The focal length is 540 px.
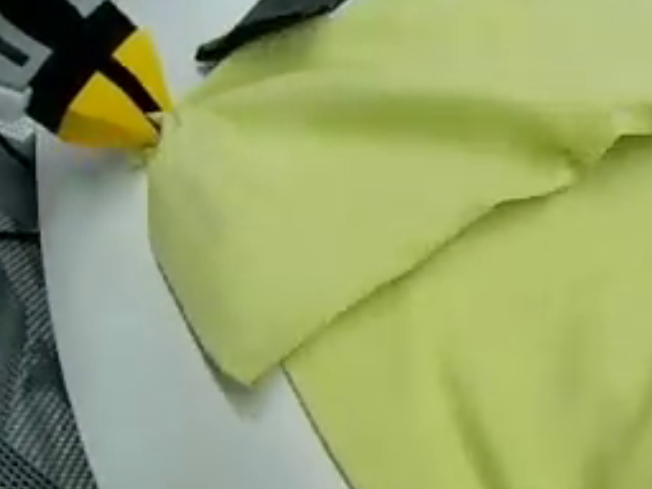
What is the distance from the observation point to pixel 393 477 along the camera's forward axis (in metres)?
0.12

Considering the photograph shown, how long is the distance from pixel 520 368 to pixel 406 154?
73mm

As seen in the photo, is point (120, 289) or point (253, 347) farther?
point (120, 289)

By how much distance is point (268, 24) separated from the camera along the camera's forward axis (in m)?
0.23

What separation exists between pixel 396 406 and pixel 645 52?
12.9 cm

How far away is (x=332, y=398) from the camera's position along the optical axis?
0.458 ft

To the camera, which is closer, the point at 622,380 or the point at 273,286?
the point at 622,380

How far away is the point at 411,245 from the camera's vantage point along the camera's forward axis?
0.468 ft

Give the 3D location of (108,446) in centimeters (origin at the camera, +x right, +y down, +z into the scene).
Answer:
(-8.2, 6.2, 17.0)

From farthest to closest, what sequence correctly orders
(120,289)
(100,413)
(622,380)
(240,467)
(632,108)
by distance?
1. (120,289)
2. (100,413)
3. (240,467)
4. (632,108)
5. (622,380)

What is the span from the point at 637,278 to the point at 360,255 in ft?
0.24

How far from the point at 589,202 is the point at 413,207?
4.7cm

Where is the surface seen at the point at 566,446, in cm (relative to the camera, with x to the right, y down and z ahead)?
(5.2, 4.5, 10.3)

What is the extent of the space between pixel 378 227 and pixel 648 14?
115 millimetres

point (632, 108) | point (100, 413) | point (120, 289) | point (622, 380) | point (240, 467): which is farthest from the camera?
point (120, 289)

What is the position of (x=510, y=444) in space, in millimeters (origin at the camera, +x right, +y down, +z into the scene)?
(40, 45, 108)

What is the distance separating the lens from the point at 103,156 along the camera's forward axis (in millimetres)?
309

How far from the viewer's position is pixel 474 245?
0.14 m

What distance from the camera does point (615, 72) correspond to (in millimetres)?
136

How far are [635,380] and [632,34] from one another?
0.11 meters

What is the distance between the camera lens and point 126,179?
0.28 meters

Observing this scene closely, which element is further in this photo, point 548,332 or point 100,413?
point 100,413

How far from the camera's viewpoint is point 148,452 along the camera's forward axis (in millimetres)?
162
